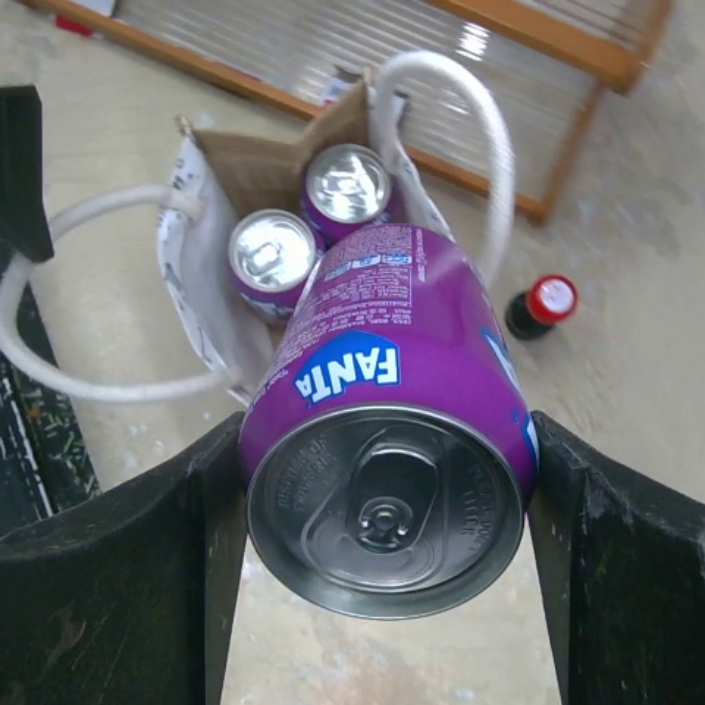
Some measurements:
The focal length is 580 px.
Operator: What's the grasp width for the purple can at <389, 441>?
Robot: approx. 6.0 cm
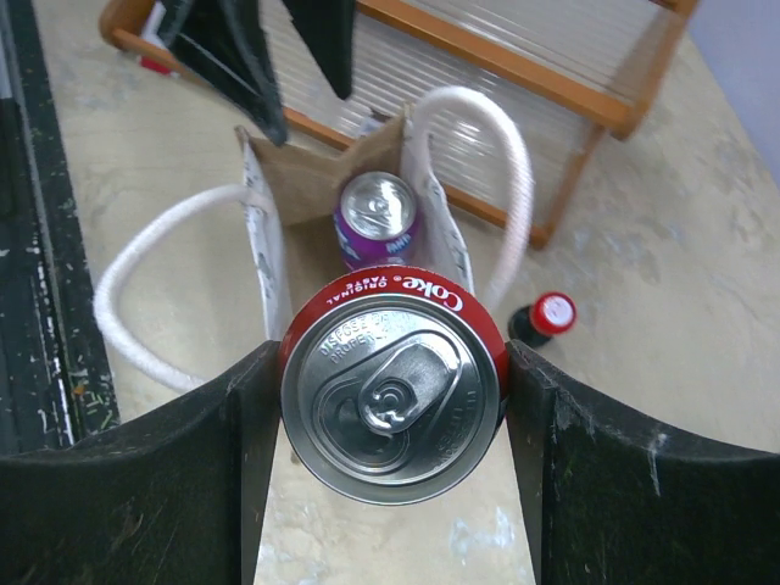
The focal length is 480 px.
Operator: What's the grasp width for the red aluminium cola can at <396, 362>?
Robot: approx. 5.6 cm
